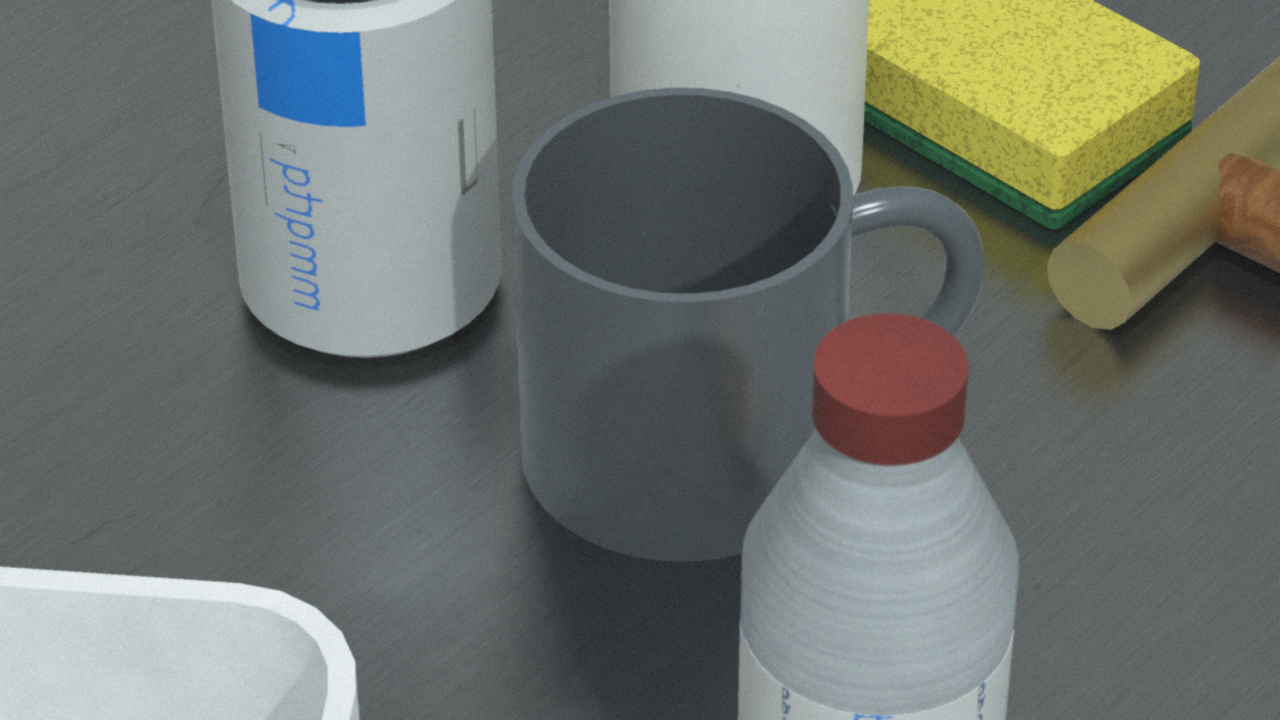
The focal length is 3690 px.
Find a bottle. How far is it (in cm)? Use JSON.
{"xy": [880, 546], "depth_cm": 72.1}
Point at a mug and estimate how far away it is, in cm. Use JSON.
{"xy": [695, 374], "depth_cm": 87.7}
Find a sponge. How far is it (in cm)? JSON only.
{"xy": [1028, 96], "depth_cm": 101.3}
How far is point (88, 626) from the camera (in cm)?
83.4
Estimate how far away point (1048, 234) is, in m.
1.01
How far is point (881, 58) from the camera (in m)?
1.03
